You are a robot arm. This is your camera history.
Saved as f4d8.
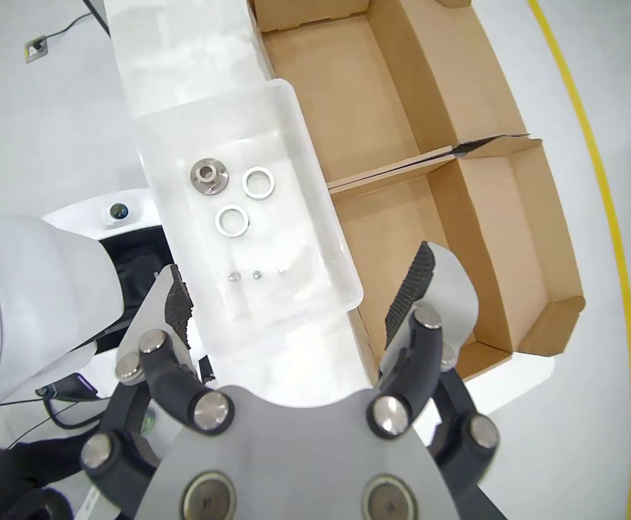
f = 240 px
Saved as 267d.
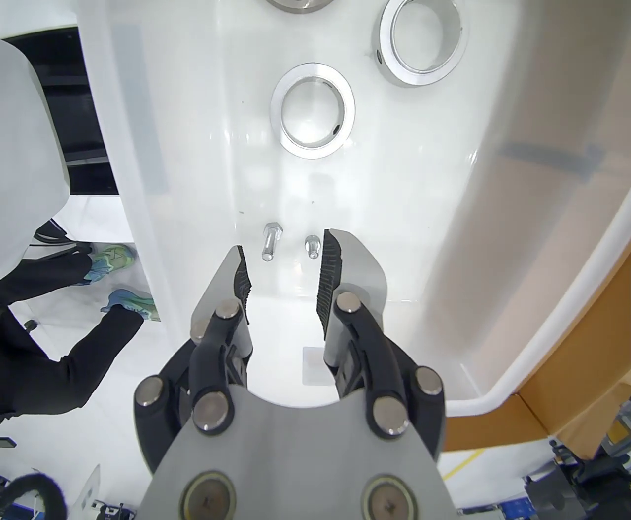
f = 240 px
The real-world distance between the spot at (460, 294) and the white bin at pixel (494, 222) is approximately 5.9 cm.
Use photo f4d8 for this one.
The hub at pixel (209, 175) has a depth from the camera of 35.4 cm.
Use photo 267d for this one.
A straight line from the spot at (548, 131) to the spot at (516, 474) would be 480.5 cm long.
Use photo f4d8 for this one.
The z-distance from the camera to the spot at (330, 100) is 38.6 cm.
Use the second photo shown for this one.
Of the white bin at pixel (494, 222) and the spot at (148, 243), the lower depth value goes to the spot at (148, 243).
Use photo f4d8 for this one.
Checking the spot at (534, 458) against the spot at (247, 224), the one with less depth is the spot at (247, 224).
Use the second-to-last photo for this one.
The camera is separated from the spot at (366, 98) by 39.3 cm.
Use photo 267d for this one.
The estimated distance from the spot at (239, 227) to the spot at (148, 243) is 9.9 cm.
